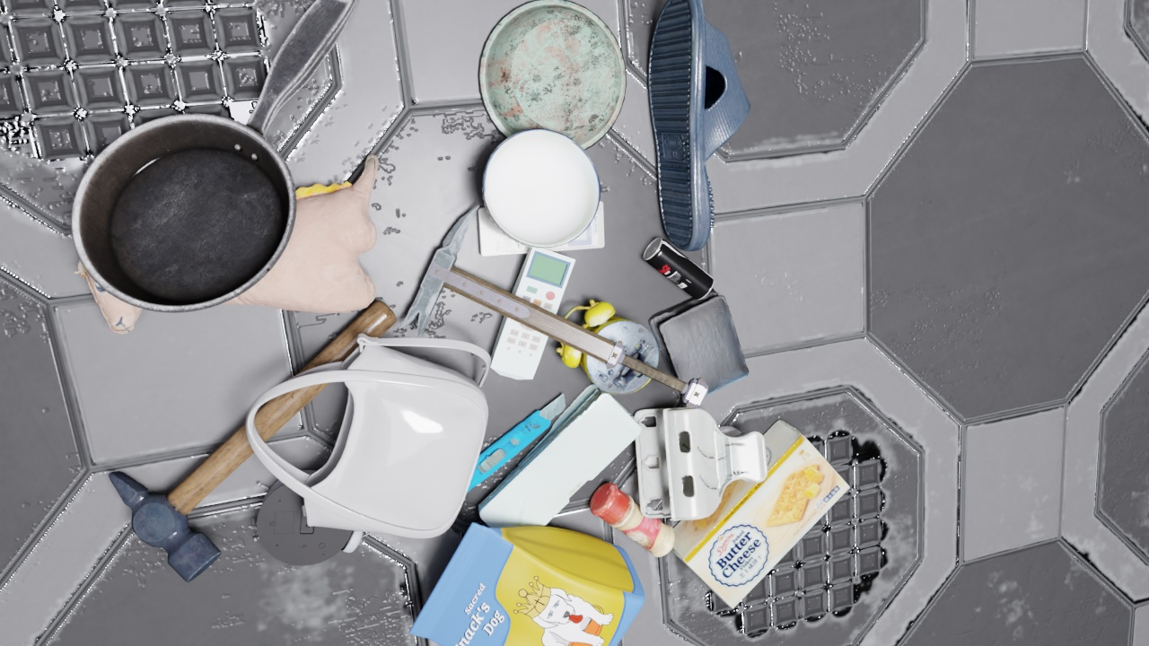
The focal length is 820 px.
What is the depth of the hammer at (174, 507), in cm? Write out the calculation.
Opposite edges: (118, 495), (395, 314)
Real span across the view ≈ 32.8 cm
Span in pixels = √((395 - 118)² + (495 - 314)²) = 331 px
Depth = focal length × real span / span in pixels = 820 × 32.8 / 331 = 81.3 cm
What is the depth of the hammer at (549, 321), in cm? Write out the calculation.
Opposite edges: (457, 220), (699, 405)
Real span across the view ≈ 31.5 cm
Span in pixels = √((699 - 457)² + (405 - 220)²) = 305 px
Depth = focal length × real span / span in pixels = 820 × 31.5 / 305 = 84.7 cm
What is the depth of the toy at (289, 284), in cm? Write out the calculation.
Opposite edges: (78, 273), (379, 164)
Real span across the view ≈ 30.2 cm
Span in pixels = √((379 - 78)² + (273 - 164)²) = 320 px
Depth = focal length × real span / span in pixels = 820 × 30.2 / 320 = 77.4 cm
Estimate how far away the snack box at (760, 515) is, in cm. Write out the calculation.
Opposite edges: (816, 449), (695, 574)
Real span across the view ≈ 21.0 cm
Span in pixels = √((816 - 695)² + (574 - 449)²) = 174 px
Depth = focal length × real span / span in pixels = 820 × 21.0 / 174 = 99.0 cm
